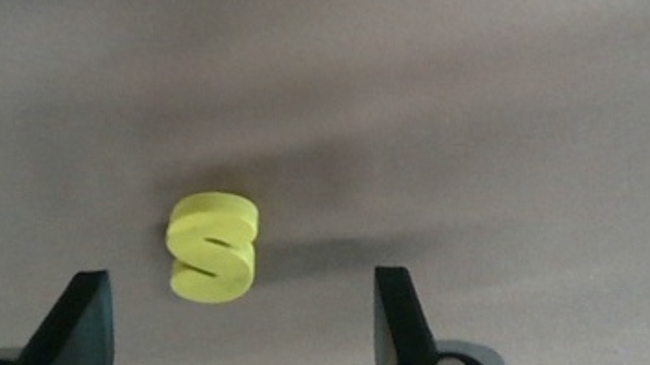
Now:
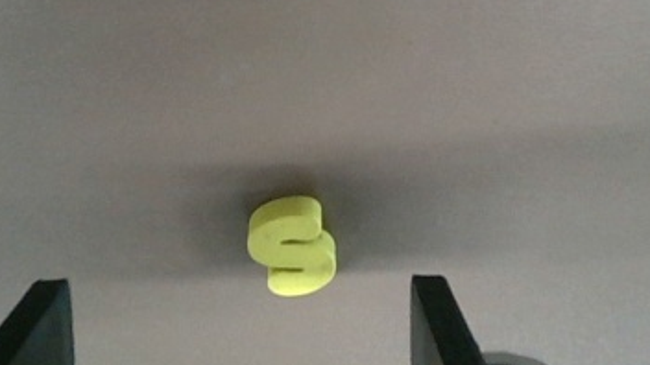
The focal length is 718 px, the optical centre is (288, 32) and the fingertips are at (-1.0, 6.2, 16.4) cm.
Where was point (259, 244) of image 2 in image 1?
[178, 233]
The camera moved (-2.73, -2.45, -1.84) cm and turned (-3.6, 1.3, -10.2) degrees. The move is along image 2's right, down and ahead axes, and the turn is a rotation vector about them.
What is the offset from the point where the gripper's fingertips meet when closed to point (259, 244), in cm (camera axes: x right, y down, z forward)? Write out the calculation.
In image 1: (178, 233)
Lens distortion: small
With the camera's turn undone = (178, 233) rotated by (3.6, -1.3, 10.2) degrees = (133, 162)
Disparity in x = 133 - 259 = -126 px
Pixels from centre = 133 - 288 = -155 px
Depth = (focal length · move right - pixels from centre · move ahead) / disparity = (718 · (-2.73) - (-155) · (-1.84)) / (-126) = (-1960.14 - 285.2) / (-126) = -2245.34 / (-126) = 17.8 cm
Right of the camera = (x - centre x) · depth / focal length = (259 - 288) · 17.8 / 718 = -0.7 cm
Down from the camera = (y - centre y) · depth / focal length = (244 - 32) · 17.8 / 718 = 5.3 cm
From the fingertips = (right, down, depth) - fingertips = (-0.7, 5.3, 17.8) - (-1.0, 6.2, 16.4) = (0.3, -0.9, 1.4) cm
Between the fingers? maybe
